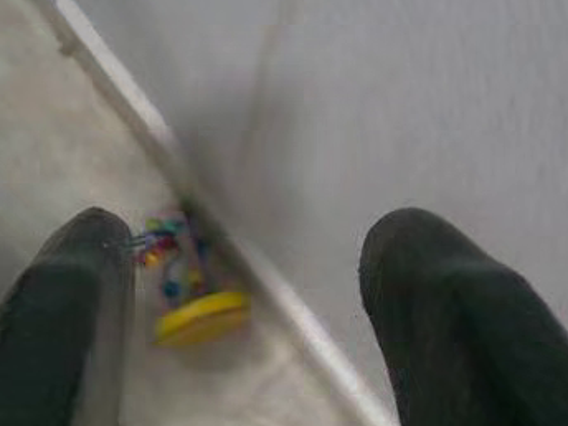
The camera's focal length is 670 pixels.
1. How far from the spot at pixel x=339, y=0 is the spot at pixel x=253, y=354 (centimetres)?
45.5 cm.
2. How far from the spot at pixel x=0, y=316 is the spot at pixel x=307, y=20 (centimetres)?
25.6 cm.
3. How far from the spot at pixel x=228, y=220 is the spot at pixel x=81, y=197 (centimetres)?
18.0 cm.
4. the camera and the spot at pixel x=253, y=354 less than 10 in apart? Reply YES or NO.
NO.
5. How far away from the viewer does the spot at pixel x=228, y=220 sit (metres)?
0.562 m.
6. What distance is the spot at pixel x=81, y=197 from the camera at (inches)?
25.6 in.
